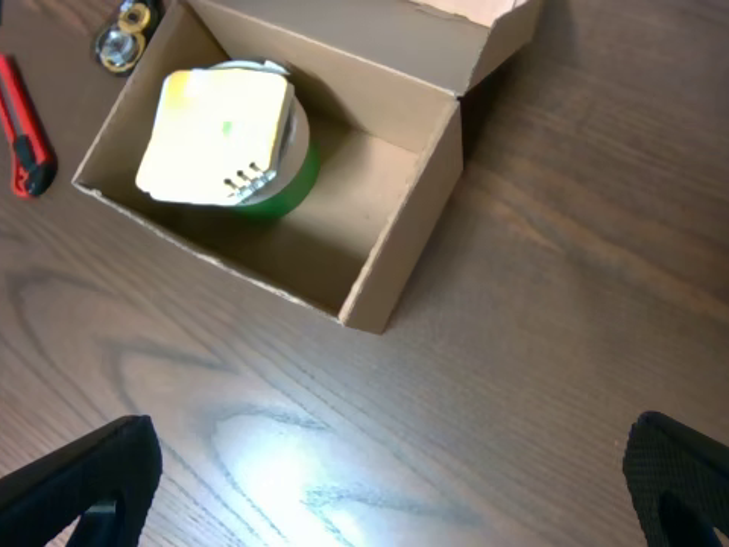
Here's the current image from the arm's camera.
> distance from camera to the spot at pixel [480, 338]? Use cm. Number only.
32.8
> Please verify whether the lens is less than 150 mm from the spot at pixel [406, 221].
no
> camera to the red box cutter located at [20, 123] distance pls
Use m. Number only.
0.435
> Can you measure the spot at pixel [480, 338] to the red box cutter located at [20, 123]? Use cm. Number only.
42.5
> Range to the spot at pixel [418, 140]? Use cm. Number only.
33.4
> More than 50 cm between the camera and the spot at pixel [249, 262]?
no
